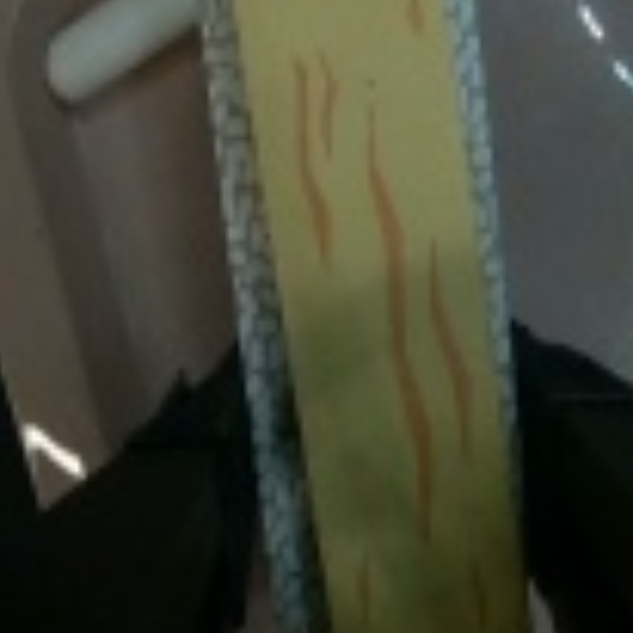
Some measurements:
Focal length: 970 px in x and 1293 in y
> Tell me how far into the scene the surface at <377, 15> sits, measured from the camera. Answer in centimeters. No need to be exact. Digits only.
10
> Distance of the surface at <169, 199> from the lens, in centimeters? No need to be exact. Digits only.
16
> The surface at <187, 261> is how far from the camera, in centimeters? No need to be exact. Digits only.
16
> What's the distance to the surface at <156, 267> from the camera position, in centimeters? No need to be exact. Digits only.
16
